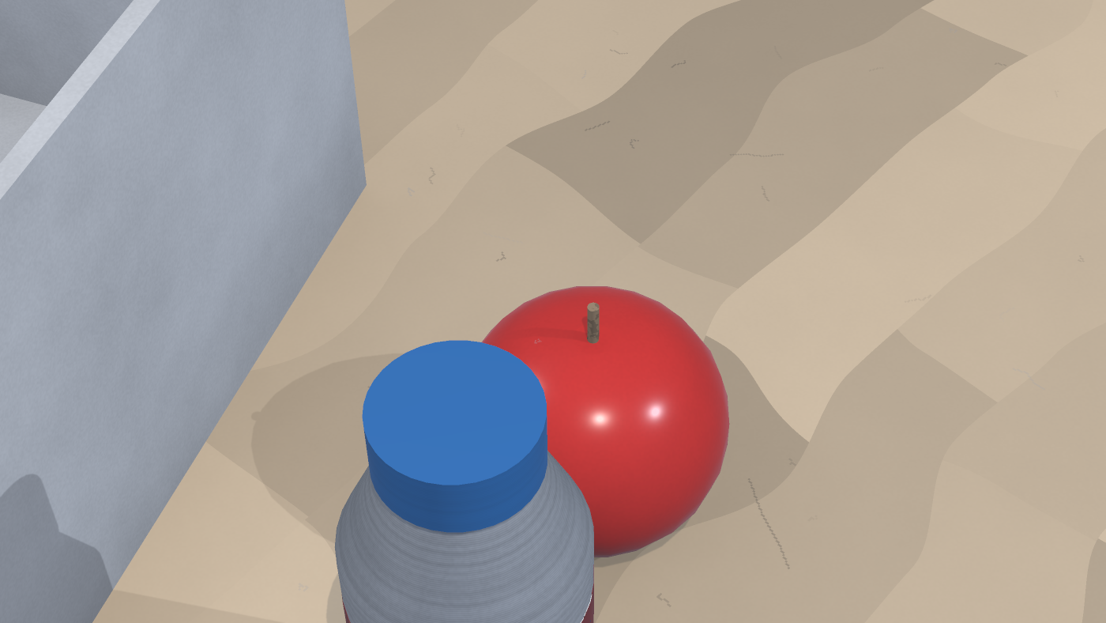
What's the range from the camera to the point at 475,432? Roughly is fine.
0.30 m
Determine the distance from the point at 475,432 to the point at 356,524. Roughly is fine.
0.03 m
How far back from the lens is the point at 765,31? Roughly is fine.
0.55 m
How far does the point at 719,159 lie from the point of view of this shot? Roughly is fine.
0.51 m
